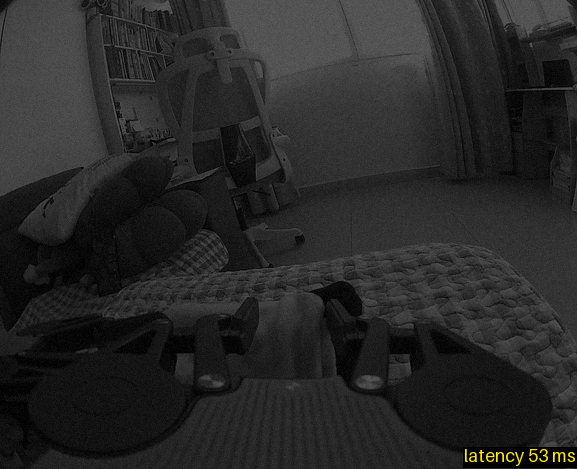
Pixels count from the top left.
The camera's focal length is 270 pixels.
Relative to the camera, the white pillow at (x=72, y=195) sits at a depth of 537 millimeters.
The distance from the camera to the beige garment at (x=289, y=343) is 154 millimeters.
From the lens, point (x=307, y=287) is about 338 millimeters away.
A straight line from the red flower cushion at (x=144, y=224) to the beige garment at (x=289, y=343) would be 521 millimeters long.
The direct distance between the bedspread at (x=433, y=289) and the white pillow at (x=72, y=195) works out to 812 millimeters.
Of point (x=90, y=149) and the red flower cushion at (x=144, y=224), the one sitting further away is point (x=90, y=149).
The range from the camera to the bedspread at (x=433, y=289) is 264 millimeters.
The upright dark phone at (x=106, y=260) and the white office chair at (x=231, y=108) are 796 millimeters apart.
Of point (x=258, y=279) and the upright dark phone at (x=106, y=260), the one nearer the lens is point (x=258, y=279).
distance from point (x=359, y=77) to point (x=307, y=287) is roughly 2092 millimeters
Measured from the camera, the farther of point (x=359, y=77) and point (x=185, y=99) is point (x=359, y=77).
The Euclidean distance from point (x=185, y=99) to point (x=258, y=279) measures 856 millimeters.
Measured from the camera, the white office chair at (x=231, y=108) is 1004 millimeters away.
